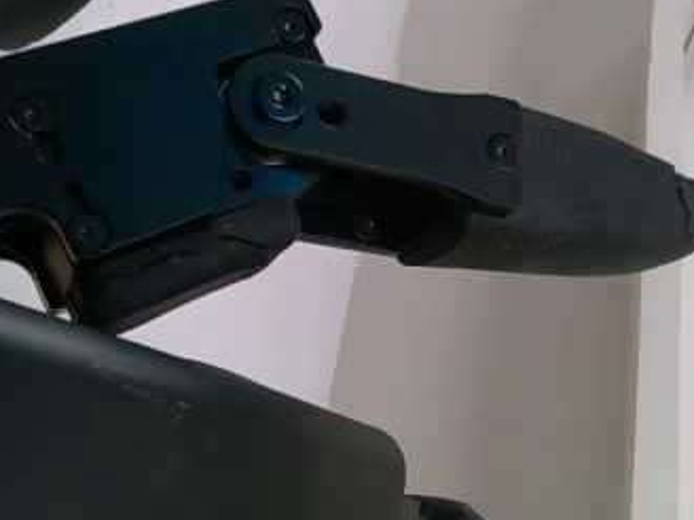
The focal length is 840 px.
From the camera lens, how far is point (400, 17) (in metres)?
0.851

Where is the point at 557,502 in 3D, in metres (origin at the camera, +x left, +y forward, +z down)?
(-0.168, 0.670, 0.193)

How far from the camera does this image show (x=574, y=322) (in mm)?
711

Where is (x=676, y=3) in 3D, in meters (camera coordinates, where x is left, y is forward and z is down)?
(-0.297, 0.746, -0.233)

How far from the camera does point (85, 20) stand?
1.110 feet

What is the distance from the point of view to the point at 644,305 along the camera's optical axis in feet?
2.080

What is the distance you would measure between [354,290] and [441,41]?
0.287 metres

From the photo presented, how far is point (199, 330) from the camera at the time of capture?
47.2cm

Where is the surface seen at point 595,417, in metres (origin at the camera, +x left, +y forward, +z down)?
(-0.202, 0.682, 0.128)

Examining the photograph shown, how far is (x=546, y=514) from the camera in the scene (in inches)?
26.36

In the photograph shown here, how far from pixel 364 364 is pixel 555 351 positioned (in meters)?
0.165

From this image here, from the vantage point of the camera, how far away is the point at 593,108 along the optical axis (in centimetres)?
80.8

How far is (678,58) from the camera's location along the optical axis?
0.736 m

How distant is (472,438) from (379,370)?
0.325 ft

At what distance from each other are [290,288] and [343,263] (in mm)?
130

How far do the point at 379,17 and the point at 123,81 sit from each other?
0.715 metres

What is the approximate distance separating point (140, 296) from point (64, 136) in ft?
0.058

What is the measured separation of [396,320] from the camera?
2.454 ft
